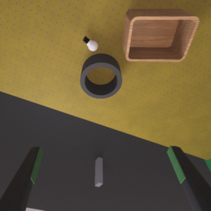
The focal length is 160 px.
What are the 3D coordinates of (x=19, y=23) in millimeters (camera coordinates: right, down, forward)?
(-180, -173, 314)

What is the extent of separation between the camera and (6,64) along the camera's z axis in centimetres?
37.2

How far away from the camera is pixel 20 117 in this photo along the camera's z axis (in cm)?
165.8

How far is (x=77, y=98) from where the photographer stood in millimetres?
449

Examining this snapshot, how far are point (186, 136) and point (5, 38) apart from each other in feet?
2.04

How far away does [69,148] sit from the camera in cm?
206.2

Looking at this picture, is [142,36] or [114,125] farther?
[114,125]

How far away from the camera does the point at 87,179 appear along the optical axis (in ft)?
8.75

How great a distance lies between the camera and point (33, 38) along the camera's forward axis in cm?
33.5

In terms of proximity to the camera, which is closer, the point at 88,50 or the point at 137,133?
the point at 88,50

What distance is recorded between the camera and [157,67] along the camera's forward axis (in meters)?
0.40

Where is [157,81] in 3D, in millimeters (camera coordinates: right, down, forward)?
(135, -62, 422)

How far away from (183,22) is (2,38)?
37.8 centimetres

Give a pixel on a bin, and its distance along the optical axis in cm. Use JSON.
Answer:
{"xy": [158, 34], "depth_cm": 34.1}

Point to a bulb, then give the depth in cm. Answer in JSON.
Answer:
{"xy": [90, 44], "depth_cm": 33.2}

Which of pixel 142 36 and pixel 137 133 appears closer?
pixel 142 36

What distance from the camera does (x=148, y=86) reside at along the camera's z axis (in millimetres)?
431

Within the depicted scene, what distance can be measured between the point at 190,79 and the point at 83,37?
0.945 ft

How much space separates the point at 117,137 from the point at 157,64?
1.61m
